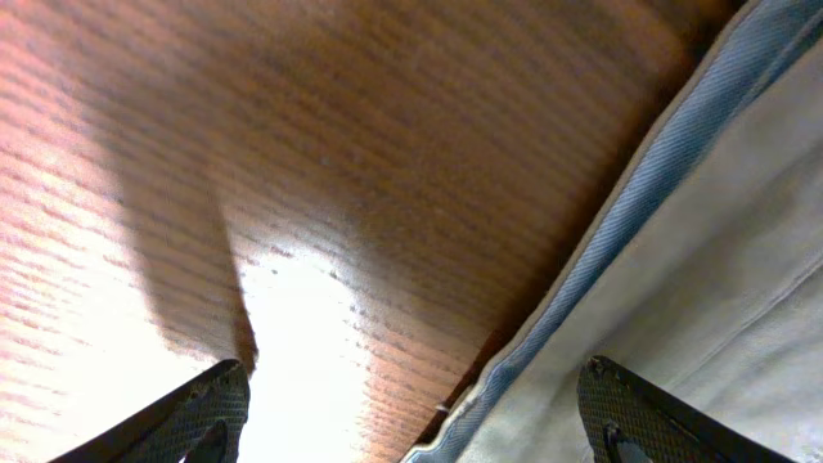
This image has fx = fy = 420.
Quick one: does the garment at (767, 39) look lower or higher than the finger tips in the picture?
The garment at (767, 39) is higher in the picture.
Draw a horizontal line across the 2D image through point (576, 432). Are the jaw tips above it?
Yes.
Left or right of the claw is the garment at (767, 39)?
Right for the garment at (767, 39).
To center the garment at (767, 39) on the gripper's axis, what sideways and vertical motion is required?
Move the gripper 7.4 cm to the right and 7.0 cm up.
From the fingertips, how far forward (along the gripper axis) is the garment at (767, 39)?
Approx. 2.5 cm.
